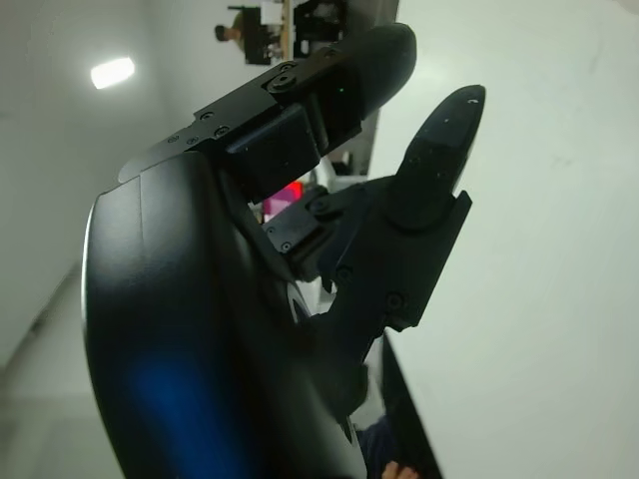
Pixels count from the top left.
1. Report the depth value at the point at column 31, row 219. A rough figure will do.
2.49 m
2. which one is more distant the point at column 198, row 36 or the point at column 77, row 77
the point at column 198, row 36
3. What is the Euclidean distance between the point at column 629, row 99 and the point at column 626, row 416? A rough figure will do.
0.23 m
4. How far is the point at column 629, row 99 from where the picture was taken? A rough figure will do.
0.20 m
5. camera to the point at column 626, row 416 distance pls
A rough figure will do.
0.21 m
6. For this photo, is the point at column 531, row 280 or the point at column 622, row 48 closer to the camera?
the point at column 622, row 48
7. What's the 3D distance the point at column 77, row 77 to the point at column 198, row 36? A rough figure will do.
1.49 m
